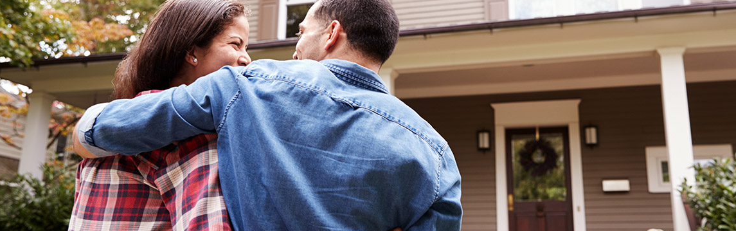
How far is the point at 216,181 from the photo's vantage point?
109cm

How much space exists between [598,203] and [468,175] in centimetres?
181

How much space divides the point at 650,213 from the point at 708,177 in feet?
9.63

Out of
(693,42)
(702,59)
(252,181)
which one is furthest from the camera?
(702,59)

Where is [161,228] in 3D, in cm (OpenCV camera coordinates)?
(-40, 22, 119)

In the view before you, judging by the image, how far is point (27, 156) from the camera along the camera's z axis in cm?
842

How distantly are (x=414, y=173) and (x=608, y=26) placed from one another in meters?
5.54

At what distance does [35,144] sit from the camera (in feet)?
27.9

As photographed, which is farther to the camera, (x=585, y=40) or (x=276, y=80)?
(x=585, y=40)

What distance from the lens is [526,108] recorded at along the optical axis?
845 cm

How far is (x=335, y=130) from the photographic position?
3.57 ft

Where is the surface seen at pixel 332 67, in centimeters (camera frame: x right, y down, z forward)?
(-7, -10, 123)

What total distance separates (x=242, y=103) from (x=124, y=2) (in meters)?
17.2

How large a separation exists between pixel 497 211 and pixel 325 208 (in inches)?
297

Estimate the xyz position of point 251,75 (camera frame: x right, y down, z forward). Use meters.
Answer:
(-0.22, -0.08, 1.18)

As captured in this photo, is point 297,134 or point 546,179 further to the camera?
point 546,179

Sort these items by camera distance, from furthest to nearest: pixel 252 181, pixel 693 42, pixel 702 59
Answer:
1. pixel 702 59
2. pixel 693 42
3. pixel 252 181

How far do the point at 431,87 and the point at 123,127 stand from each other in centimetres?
793

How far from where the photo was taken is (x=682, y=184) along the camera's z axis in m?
5.23

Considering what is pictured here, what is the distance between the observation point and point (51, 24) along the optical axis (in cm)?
823

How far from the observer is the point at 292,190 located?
1050mm

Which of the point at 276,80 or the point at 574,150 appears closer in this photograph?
the point at 276,80

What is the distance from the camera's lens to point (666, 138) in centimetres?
586
